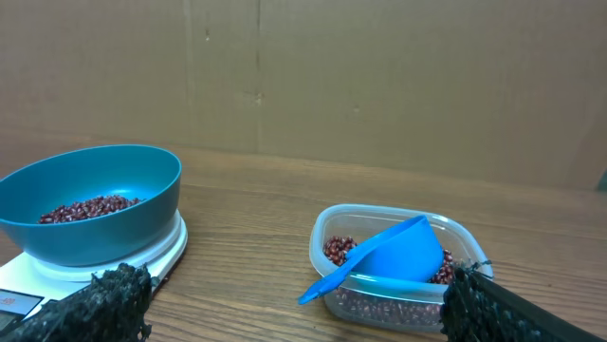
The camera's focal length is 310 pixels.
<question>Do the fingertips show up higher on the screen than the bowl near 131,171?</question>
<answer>No.</answer>
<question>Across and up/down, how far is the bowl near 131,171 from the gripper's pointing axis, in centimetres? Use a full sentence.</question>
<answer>Aligning the claw with the bowl near 131,171 in the gripper frame takes 22.0 centimeters to the left and 9.5 centimeters down.</answer>
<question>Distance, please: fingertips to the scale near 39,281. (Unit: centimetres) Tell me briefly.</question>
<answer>Distance from the fingertips to the scale near 39,281: 32.6 centimeters.</answer>
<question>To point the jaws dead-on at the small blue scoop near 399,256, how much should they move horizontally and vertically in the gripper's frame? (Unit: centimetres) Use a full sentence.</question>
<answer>The alignment correction needed for the small blue scoop near 399,256 in the gripper's frame is 8.2 centimeters to the right and 10.3 centimeters down.</answer>
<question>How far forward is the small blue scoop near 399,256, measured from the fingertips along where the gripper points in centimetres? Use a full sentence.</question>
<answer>The fingertips would draw even with the small blue scoop near 399,256 after a forward move of 13.4 centimeters.</answer>
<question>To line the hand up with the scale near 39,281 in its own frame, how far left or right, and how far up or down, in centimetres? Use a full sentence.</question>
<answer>In gripper coordinates, pointing the fingers straight at the scale near 39,281 calls for a shift of 25.1 centimeters to the left and 14.7 centimeters down.</answer>
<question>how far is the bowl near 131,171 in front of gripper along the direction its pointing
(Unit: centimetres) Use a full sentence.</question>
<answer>Along the tool axis, the bowl near 131,171 sits beyond the tool tip by 28.4 centimeters.</answer>
